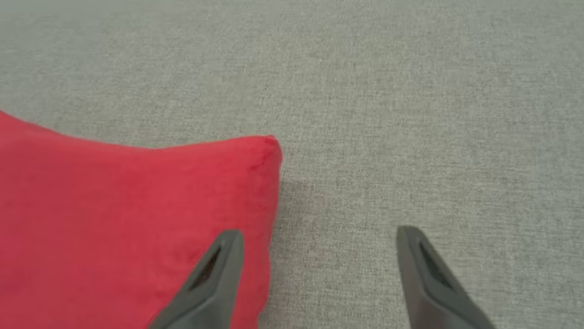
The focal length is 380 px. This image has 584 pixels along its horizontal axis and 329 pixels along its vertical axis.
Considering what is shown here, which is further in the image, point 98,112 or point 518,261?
point 98,112

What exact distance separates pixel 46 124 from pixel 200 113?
0.346 feet

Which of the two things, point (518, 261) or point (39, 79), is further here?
point (39, 79)

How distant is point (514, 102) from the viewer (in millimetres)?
210

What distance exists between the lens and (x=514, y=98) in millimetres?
211

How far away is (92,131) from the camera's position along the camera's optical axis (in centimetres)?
24.2

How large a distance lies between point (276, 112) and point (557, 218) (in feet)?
0.496

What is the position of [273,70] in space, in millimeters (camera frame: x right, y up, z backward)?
(-11, 59, -255)

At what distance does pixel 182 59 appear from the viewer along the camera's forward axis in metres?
0.279

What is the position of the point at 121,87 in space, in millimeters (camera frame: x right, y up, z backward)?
(-114, 51, -267)

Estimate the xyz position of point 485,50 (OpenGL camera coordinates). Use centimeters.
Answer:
(12.2, 7.1, -24.4)

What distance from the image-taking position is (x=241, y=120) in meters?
0.227

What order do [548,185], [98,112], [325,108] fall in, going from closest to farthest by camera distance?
[548,185] → [325,108] → [98,112]

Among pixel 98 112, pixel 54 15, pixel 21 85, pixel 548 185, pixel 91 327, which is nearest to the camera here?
pixel 91 327

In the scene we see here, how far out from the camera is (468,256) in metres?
0.156

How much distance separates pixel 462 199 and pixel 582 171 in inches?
2.35

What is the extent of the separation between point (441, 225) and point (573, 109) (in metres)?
0.107

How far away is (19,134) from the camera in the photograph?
0.174 m

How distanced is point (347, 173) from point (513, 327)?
0.098 meters

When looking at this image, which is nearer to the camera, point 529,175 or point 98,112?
point 529,175

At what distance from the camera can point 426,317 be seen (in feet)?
0.262

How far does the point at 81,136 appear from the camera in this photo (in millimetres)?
240

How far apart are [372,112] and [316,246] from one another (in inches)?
3.47
